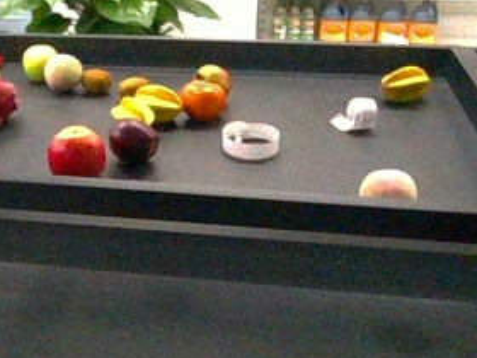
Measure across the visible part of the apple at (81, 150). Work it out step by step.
True span ≈ 8.9 cm
Endpoints: (48, 150), (104, 150)
Span in the image = 104 - 48 = 56 px
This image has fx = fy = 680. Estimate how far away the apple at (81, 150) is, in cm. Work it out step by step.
Distance = focal length · true span / span in the image = 680 · 8.9 / 56 = 108.1 cm
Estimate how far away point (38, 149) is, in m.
1.204
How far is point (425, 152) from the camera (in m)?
1.154
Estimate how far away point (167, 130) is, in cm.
127.3
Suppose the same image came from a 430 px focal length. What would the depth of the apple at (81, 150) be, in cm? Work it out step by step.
Distance = focal length · true span / span in the image = 430 · 8.9 / 56 = 68.3 cm
